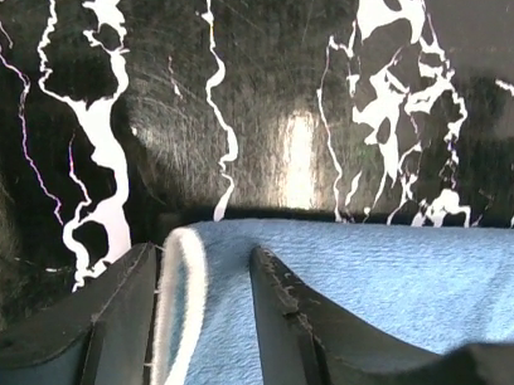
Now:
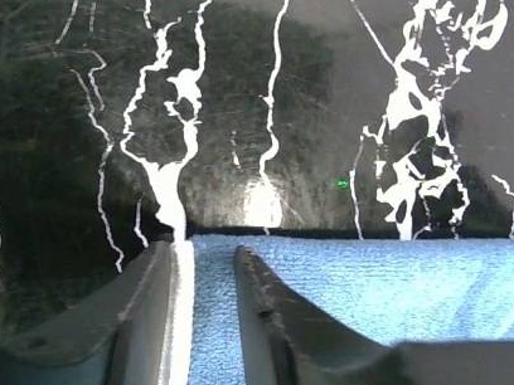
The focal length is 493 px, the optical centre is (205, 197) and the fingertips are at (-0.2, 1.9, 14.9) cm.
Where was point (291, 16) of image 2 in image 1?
out of view
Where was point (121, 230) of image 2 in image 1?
[54, 177]
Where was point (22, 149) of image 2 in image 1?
out of view
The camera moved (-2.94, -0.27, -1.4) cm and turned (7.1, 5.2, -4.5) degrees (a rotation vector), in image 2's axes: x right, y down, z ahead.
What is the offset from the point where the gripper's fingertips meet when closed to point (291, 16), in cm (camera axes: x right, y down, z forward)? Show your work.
Match in image 1: out of view, so can't triangulate
Depth by eye ≈ 15.8 cm
Right of the camera = (x - centre x) · depth / focal length = (291 - 205) · 15.8 / 493 = 2.8 cm
Down from the camera = (y - centre y) · depth / focal length = (16 - 197) · 15.8 / 493 = -5.8 cm
From the fingertips = (right, down, depth) - fingertips = (2.8, -5.8, 15.8) - (-0.2, 1.9, 14.9) = (3.0, -7.7, 0.9) cm
Between the fingers? no
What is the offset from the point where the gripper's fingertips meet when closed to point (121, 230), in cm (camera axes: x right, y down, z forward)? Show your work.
Match in image 1: (54, 177)
Lens distortion: small
With the camera's turn undone = (54, 177) rotated by (-7.1, -5.2, 4.5) degrees = (3, 225)
Parallax in x = 3 - 121 = -118 px
Pixels from centre = 3 - 205 = -202 px
Depth = (focal length · move right - pixels from centre · move ahead) / parallax = (493 · (-2.94) - (-202) · (-1.4)) / (-118) = (-1449.42 - 282.8) / (-118) = -1732.22 / (-118) = 14.7 cm
Right of the camera = (x - centre x) · depth / focal length = (121 - 205) · 14.7 / 493 = -2.5 cm
Down from the camera = (y - centre y) · depth / focal length = (230 - 197) · 14.7 / 493 = 1.0 cm
From the fingertips = (right, down, depth) - fingertips = (-2.5, 1.0, 14.7) - (-0.2, 1.9, 14.9) = (-2.3, -0.9, -0.2) cm
Between the fingers? maybe
